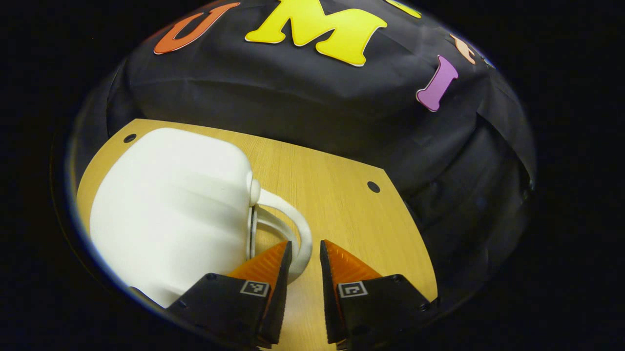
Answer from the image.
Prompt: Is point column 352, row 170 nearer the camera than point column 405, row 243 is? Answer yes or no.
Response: no

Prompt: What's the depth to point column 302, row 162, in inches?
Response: 17.1 in

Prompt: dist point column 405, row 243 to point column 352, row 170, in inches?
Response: 12.2 in

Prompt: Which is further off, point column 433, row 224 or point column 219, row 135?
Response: point column 433, row 224

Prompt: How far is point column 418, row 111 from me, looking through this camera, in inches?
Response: 15.6 in

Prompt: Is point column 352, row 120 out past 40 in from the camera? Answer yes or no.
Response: no

